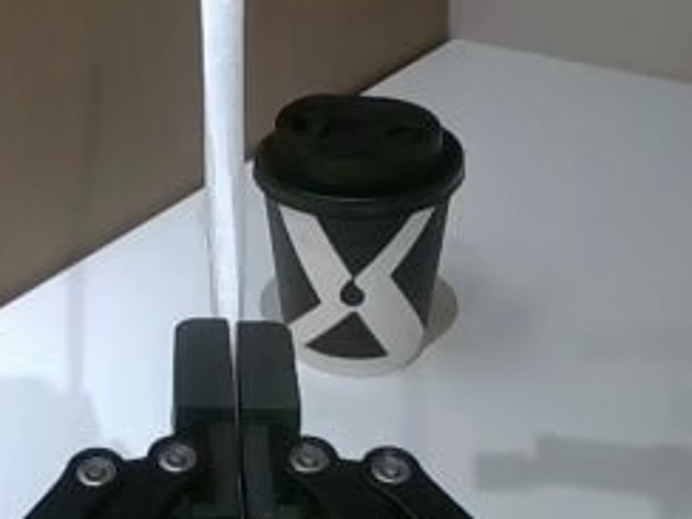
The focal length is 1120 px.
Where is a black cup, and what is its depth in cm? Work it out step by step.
Location: (358, 177)
Edge pixels: (313, 364), (374, 98)
Apparent size = sqrt((374 - 313)^2 + (364 - 98)^2) = 273 px
Actual size: about 12.1 cm
Depth = focal length * actual size / apparent size = 1120 * 12.1 / 273 = 49.6 cm
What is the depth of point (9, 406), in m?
0.488
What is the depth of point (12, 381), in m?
0.506
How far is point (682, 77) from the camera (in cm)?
79.9
